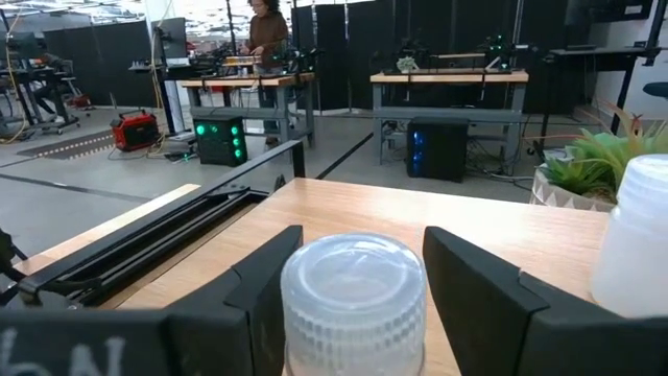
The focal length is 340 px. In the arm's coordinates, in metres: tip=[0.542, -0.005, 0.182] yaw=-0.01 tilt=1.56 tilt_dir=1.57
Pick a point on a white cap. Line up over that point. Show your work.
White cap: at (353, 277)
Spot straight below the gripper: (374, 345)
Error right in the image ≈ -0.004 m
Error up in the image ≈ -0.029 m (measured parallel to the ground, though from here the point appears above the landing spot)
Image right, in the arm's axes = (cos(yaw), sin(yaw)) = (cos(-0.01), sin(-0.01)) = (1.000, -0.010)
Image up, in the arm's axes = (-sin(yaw), cos(yaw)) = (0.010, 1.000)
Move = error right × image right + error up × image up = -0.004 × (1.000, -0.010) + (-0.029) × (0.010, 1.000) = (-0.004, -0.029) m
Goal = tip + move = (0.542, -0.005) + (-0.004, -0.029) = (0.538, -0.034) m
Distance to move = √((-0.004)² + (-0.029)²) = 0.029 m
Lined up already (within 0.02 m)? 0.029 ≥ 0.02, so no
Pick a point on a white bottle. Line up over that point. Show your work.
White bottle: at (629, 281)
Spot straight below the gripper: (374, 345)
Error right in the image ≈ 0.100 m
Error up in the image ≈ 0.013 m
Image right, in the arm's axes = (cos(yaw), sin(yaw)) = (cos(-0.01), sin(-0.01)) = (1.000, -0.010)
Image up, in the arm's axes = (-sin(yaw), cos(yaw)) = (0.010, 1.000)
Move = error right × image right + error up × image up = 0.100 × (1.000, -0.010) + 0.013 × (0.010, 1.000) = (0.100, 0.012) m
Goal = tip + move = (0.542, -0.005) + (0.100, 0.012) = (0.642, 0.007) m
Distance to move = √(0.100² + 0.012²) = 0.101 m
Lined up already (within 0.02 m)? 0.101 ≥ 0.02, so no
